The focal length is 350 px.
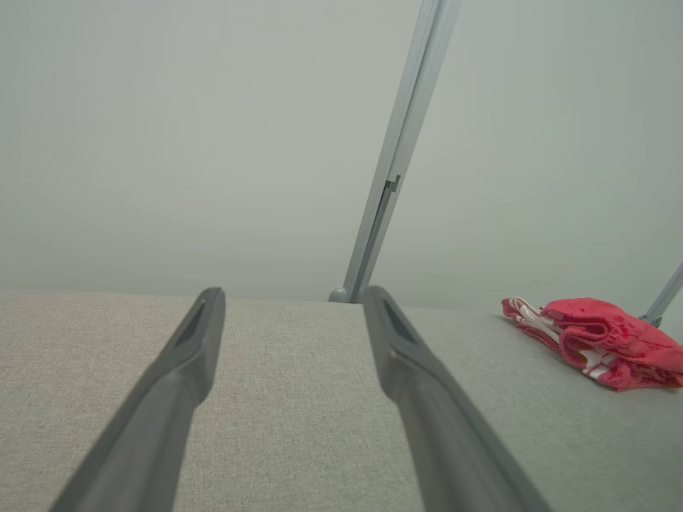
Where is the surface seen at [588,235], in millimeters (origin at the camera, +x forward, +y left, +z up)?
(954, -630, 51)

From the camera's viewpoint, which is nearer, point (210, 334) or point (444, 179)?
point (210, 334)

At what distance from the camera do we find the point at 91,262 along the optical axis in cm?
58.9

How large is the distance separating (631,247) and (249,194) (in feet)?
3.429

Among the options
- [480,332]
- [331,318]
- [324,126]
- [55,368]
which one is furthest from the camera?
[324,126]

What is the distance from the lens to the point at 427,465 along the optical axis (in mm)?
64

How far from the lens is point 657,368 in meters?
0.443

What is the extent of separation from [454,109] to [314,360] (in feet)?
1.901

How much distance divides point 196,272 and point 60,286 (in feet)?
0.815

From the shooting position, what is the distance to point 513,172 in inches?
31.59

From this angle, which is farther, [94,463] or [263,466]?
[263,466]

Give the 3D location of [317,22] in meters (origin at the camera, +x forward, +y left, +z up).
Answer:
(0.558, 0.038, 0.370)

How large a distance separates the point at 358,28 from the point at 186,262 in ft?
1.666

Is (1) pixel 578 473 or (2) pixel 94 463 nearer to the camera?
(2) pixel 94 463

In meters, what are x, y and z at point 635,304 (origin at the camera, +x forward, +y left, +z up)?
(1.145, -0.911, -0.150)

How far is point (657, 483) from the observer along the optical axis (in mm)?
301

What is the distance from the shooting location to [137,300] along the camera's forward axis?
0.364 meters

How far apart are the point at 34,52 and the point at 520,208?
0.956 m

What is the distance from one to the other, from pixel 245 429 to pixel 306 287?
52.2 centimetres

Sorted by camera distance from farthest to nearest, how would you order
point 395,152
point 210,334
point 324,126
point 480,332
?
point 395,152, point 324,126, point 480,332, point 210,334

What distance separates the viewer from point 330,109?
621 mm

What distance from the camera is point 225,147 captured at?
58.9cm

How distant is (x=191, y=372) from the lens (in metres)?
0.072
